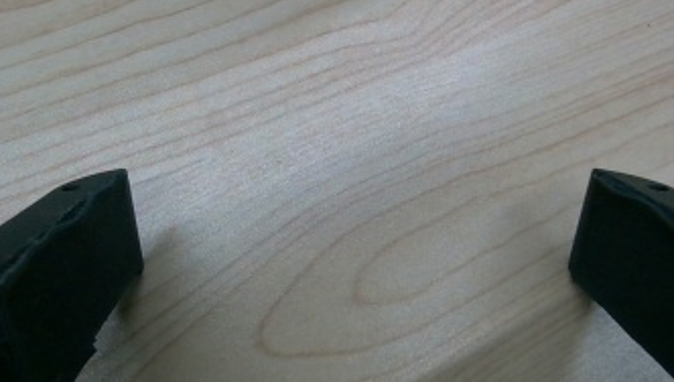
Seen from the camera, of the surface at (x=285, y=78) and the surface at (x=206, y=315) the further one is the surface at (x=285, y=78).
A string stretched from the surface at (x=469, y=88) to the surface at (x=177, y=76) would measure 72 millimetres.
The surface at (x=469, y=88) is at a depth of 110 millimetres.
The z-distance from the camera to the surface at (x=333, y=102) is 106 millimetres.
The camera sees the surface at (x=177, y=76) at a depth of 106 millimetres.
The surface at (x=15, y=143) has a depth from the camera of 96 millimetres.
